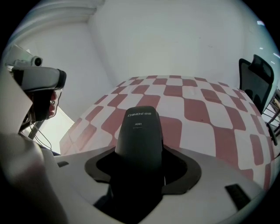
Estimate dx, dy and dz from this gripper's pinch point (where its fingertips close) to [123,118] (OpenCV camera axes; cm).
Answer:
(-4.2, -3.4, 7.3)

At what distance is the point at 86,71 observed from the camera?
82.1cm

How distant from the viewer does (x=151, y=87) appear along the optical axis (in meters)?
0.277

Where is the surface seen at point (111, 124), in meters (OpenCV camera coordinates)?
(-0.081, 0.035, 0.174)

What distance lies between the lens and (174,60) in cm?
63.4

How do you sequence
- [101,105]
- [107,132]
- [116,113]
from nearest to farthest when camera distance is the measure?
[107,132], [116,113], [101,105]

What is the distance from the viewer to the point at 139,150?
0.082 metres

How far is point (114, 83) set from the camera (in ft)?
4.236

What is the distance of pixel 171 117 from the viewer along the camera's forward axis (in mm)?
145

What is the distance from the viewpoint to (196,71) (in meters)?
0.587

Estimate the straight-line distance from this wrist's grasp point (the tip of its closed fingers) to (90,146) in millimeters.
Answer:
130

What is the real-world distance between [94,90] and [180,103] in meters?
1.340

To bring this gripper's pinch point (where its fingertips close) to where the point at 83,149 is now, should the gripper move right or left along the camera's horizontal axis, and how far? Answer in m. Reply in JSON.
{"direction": "left", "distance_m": 0.145}

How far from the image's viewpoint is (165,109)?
167 mm

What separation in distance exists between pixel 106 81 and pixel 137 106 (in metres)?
1.364

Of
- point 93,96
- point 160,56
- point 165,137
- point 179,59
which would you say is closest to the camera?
point 165,137

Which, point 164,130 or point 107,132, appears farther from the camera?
point 107,132

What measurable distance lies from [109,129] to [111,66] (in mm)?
1307

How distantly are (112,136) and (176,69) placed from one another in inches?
38.00

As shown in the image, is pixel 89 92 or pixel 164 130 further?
pixel 89 92

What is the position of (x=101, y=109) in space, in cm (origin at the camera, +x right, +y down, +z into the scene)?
(-16.2, -1.2, 24.8)

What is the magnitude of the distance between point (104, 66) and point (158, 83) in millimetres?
1317

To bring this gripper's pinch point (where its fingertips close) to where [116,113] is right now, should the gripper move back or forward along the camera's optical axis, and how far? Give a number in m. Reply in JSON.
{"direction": "forward", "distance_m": 0.097}

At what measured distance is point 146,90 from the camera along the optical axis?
264mm

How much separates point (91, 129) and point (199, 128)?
0.285 m

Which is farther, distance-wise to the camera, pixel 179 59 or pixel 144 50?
pixel 144 50

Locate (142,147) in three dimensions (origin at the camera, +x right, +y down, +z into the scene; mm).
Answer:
(2, 48, 84)
